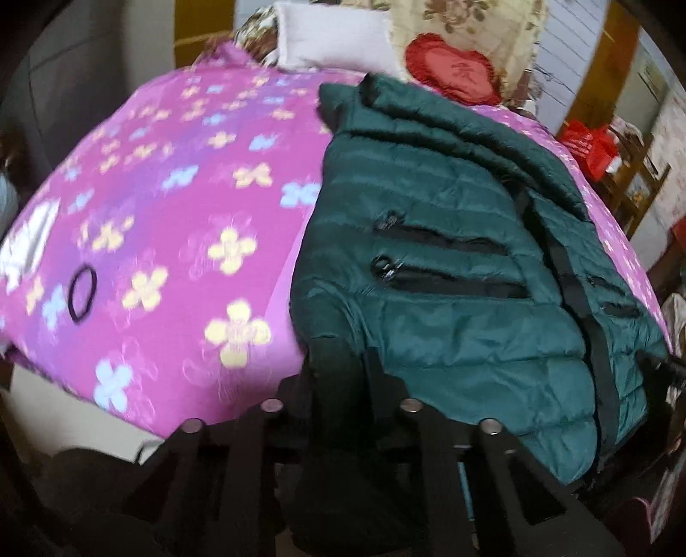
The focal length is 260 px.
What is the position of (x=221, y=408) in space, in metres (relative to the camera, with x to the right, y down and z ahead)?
(-0.066, 0.066, 0.121)

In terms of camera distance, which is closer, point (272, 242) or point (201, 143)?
point (272, 242)

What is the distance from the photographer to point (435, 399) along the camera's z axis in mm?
109

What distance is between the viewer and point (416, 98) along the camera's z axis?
0.27m

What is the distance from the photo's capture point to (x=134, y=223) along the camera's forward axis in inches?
7.16

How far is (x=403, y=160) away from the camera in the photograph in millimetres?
236

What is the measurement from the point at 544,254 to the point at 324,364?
0.21 meters

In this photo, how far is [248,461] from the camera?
51 millimetres

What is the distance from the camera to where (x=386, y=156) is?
0.23 meters

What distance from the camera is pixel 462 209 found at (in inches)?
8.21

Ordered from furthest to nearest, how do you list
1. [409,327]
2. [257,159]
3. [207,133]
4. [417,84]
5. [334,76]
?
[417,84], [334,76], [207,133], [257,159], [409,327]

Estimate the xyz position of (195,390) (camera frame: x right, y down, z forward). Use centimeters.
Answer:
(-8.3, 5.8, 12.3)

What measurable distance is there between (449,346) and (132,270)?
22.5 cm

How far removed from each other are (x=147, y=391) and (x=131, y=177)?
0.845ft

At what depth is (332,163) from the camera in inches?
8.72

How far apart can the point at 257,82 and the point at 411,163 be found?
487 mm

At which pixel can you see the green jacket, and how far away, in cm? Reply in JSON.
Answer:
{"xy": [450, 278], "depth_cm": 15.9}

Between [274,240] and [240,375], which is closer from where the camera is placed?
[240,375]
